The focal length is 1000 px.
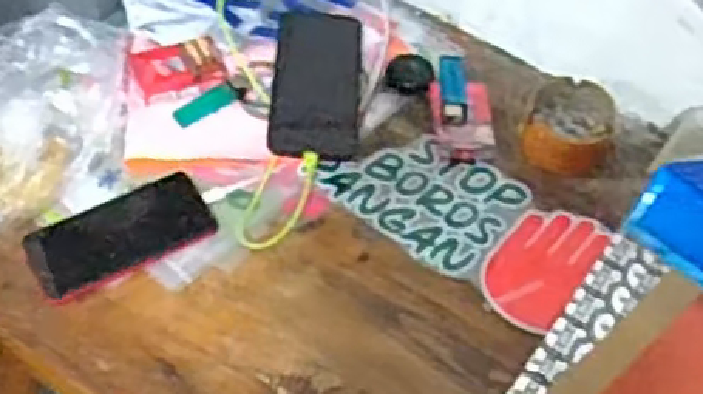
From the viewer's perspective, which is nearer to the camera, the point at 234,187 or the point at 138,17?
the point at 234,187

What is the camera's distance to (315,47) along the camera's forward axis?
906mm

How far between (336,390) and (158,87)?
0.35 meters

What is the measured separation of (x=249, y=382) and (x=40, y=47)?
1.070ft

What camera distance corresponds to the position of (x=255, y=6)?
1.01 m

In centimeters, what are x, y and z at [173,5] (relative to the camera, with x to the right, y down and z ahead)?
(-18.1, -19.5, 101.3)

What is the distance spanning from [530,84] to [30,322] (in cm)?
50.5

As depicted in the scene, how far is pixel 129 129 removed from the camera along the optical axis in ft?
3.03

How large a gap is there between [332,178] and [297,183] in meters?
0.04

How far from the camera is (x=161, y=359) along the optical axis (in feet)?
2.54

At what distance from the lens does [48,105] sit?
86.2 centimetres

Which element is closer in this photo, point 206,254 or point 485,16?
point 206,254

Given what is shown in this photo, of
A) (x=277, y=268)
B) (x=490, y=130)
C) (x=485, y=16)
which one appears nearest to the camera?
(x=277, y=268)

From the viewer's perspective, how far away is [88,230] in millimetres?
857

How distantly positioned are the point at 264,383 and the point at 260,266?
0.357 feet

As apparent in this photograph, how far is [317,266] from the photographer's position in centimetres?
84.6

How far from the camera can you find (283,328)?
0.80 metres

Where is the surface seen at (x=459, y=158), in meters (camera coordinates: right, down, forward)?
(0.099, -0.036, 0.924)

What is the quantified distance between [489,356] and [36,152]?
421 millimetres

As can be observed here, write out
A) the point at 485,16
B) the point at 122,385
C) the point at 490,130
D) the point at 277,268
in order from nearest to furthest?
the point at 122,385
the point at 277,268
the point at 490,130
the point at 485,16

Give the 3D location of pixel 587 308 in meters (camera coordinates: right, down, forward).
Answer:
(0.182, 0.086, 0.780)

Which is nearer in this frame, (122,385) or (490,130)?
(122,385)

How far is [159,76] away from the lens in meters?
0.95
